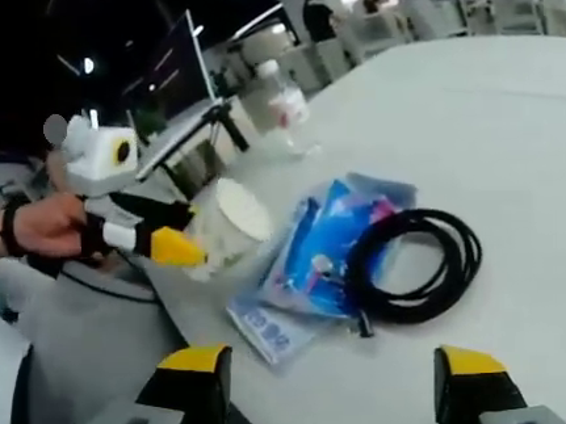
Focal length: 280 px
Q: Pixel (166, 255) from pixel (516, 318), distance? (Unit: cm) Answer in a sentence.
A: I'd say 27.4 centimetres.
Q: Pixel (370, 205) from pixel (368, 243), distance? (Unit: cm) Answer in a sentence.
A: I'd say 5.1 centimetres.
Q: Pixel (289, 137) from pixel (439, 7), distance? (Unit: cm) Answer in a sentence.
A: I'd say 315.0 centimetres.
Q: Pixel (289, 137) and pixel (222, 230): which one is nearer to the camera? Answer in a sentence.
A: I'd say pixel (222, 230).
Q: Let me know whether pixel (368, 243) is farther from the camera than 50 centimetres. (Y/N)
A: N
Q: camera to pixel (439, 7) distance pls
(Unit: cm) Answer in a sentence.
A: The camera is 208.3 centimetres from pixel (439, 7).
Q: Who is nearer to the camera, pixel (166, 255) or pixel (370, 205)? Answer in a sentence.
A: That would be pixel (166, 255).
